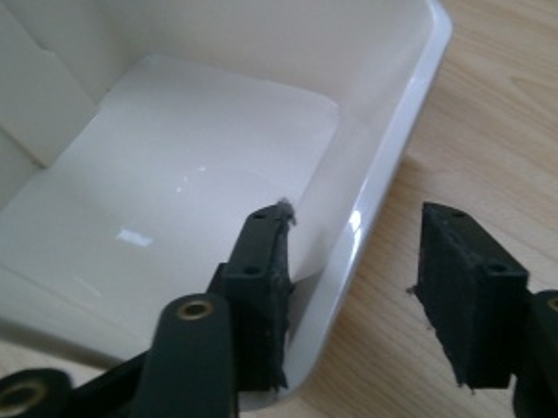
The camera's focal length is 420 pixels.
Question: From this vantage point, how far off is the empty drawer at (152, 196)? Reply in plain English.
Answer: From where the picture was taken, the empty drawer at (152, 196) is about 0.184 meters away.

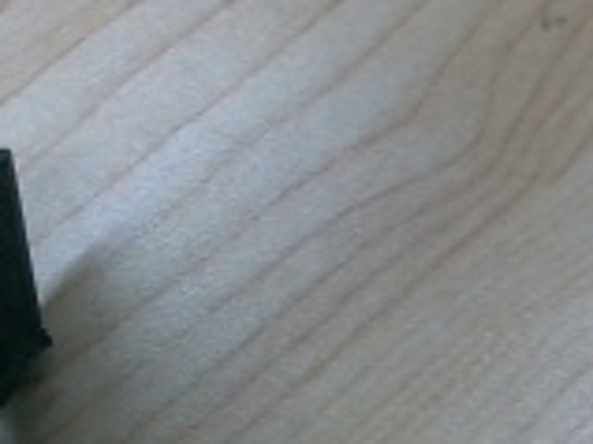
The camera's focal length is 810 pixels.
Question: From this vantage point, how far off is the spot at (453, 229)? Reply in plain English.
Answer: From where the picture was taken, the spot at (453, 229) is about 0.100 meters away.

